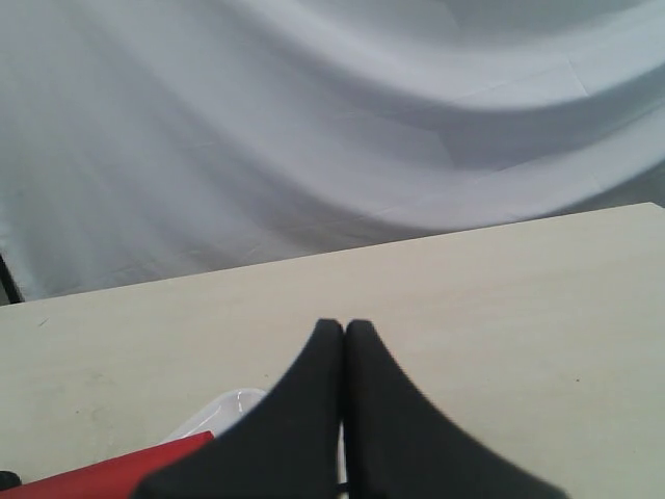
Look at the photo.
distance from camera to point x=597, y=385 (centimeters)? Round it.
Roughly 40 cm from the viewpoint.
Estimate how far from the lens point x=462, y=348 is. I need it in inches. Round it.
Around 19 in.
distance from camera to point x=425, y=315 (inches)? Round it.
Looks like 21 in.
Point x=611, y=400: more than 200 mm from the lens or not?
yes
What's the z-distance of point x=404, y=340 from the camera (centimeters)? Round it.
That's 49 cm.
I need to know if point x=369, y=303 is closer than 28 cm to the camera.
no
